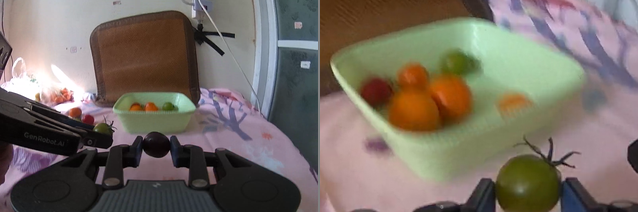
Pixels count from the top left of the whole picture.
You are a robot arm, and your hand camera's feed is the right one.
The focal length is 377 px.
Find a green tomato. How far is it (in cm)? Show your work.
Pixel: (527, 186)
Edges: (495, 187), (559, 187)
Apparent size = 559 − 495 = 64 px
Actual size ≈ 2.4 cm
Distance = focal length × actual size ÷ apparent size = 377 × 2.4 ÷ 64 = 14.1 cm
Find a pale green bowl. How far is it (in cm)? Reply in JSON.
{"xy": [504, 142], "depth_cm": 27.0}
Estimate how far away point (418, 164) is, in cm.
23.9
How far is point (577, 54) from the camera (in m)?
0.46
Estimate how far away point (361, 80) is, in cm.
31.4
